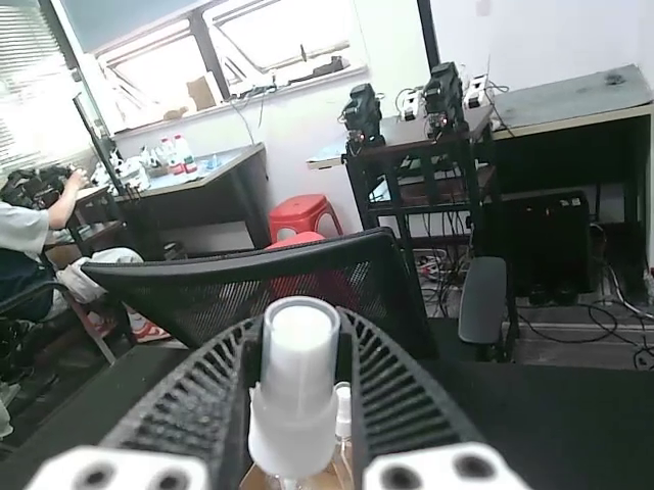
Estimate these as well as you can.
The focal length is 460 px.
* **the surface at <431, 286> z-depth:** 1.63m
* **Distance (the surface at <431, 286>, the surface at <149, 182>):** 1.40m
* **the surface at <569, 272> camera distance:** 1.42m
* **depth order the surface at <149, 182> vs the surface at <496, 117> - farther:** the surface at <149, 182>
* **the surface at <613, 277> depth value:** 1.45m
